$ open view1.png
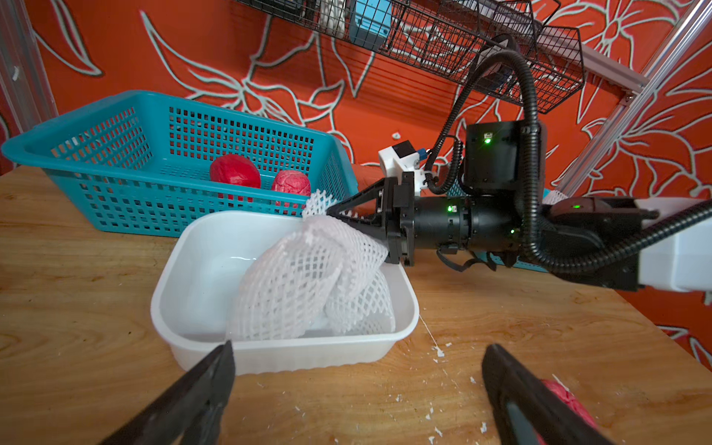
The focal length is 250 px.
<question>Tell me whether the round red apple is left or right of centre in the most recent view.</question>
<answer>left</answer>
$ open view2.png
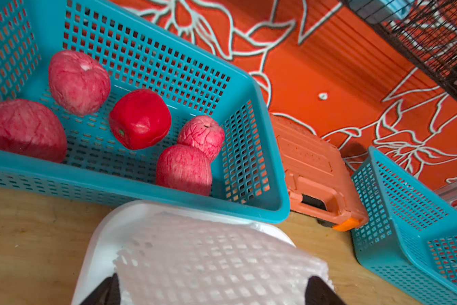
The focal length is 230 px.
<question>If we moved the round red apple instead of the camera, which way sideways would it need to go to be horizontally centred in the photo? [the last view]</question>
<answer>right</answer>
